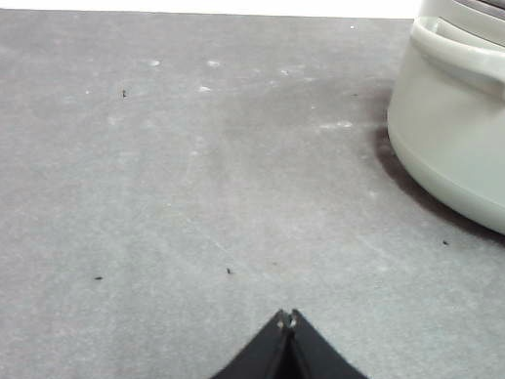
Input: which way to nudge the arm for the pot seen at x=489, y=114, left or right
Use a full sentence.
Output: Compared with the jaws, the pot seen at x=489, y=114 is off to the right.
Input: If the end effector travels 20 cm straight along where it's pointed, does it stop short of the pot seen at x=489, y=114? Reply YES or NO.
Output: NO
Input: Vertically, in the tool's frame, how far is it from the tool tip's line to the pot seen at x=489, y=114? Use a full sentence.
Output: In the eye-in-hand camera, the up/down gap between the gripper's aim and the pot seen at x=489, y=114 is 4.7 cm up.
